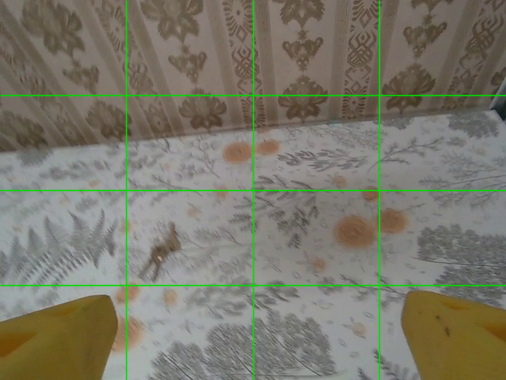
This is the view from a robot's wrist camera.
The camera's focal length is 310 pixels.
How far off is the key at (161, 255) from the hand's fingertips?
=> Something like 25.7 centimetres.
